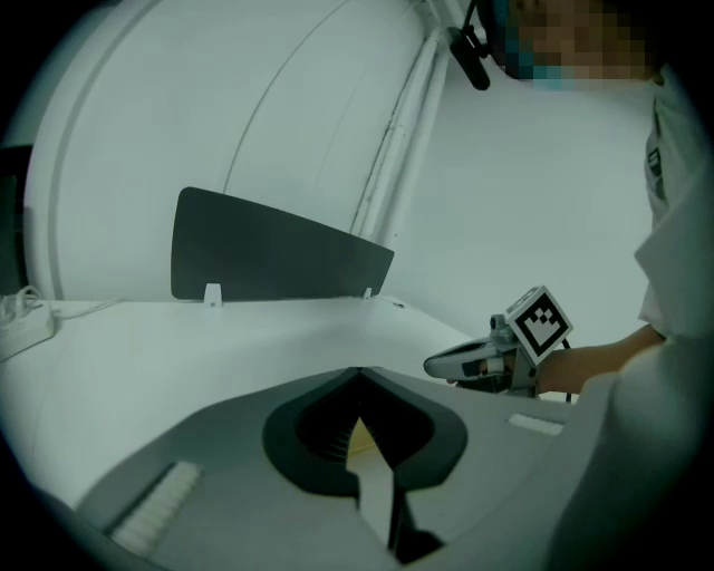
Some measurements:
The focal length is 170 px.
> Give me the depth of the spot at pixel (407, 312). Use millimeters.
809 millimeters
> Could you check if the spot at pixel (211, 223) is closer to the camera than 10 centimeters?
no
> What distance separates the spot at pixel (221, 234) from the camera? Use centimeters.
29.1 centimeters
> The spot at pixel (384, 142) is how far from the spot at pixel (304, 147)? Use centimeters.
40.8 centimeters
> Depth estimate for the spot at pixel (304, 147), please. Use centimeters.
43.7 centimeters
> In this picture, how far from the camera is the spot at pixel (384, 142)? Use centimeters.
62.7 centimeters
